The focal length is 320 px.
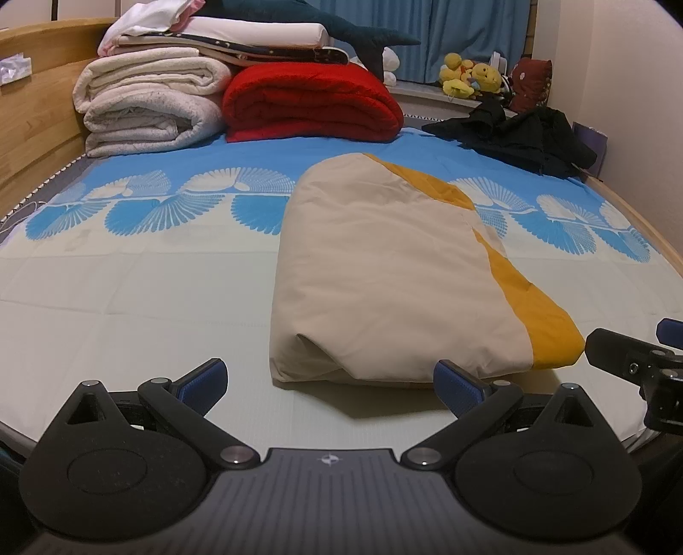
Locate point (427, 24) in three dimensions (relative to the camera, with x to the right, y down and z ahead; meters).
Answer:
(0.630, -1.755, 1.520)

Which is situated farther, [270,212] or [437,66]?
[437,66]

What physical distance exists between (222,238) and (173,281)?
0.123 m

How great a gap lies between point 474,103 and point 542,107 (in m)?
0.438

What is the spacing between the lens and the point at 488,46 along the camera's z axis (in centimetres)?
158.5

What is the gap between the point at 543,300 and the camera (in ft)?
1.042

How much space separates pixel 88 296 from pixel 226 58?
90.0cm

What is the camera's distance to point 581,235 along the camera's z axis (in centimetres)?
61.8

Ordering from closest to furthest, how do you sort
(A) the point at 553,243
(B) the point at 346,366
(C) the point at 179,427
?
1. (C) the point at 179,427
2. (B) the point at 346,366
3. (A) the point at 553,243

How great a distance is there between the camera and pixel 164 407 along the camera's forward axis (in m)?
0.074

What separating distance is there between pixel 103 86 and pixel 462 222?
1237 mm

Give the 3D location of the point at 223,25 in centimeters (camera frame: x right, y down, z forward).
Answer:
(-37.6, -90.1, 77.1)

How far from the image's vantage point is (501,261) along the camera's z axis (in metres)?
0.375

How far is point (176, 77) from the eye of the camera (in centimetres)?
78.8

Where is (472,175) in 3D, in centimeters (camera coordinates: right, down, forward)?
(39.9, -32.3, 81.4)

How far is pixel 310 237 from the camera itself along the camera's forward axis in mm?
358

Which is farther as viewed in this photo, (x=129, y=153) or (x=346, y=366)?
(x=129, y=153)

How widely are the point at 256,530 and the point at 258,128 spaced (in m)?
1.068

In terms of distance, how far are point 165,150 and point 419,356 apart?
3.323 feet

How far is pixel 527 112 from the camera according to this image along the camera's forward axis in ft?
3.155

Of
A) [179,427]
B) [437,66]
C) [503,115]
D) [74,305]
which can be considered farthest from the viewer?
[437,66]

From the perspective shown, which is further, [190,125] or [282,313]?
[190,125]

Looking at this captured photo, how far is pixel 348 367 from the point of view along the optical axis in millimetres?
255
